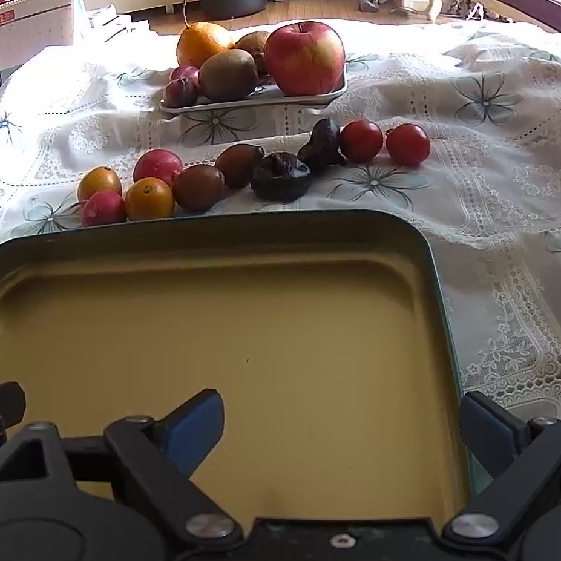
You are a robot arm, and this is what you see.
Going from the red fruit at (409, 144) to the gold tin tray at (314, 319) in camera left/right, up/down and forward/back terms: 3 inches left, 5 inches down and 3 inches back.
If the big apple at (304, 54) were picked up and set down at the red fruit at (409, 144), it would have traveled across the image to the right.
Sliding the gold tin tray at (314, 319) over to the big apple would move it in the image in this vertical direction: up.
